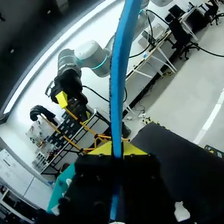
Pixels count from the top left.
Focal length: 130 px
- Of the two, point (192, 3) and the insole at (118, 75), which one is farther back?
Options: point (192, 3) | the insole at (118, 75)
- point (192, 3)
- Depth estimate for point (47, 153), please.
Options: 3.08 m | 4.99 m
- 3.08 m
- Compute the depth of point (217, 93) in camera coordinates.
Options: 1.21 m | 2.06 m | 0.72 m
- 1.21 m
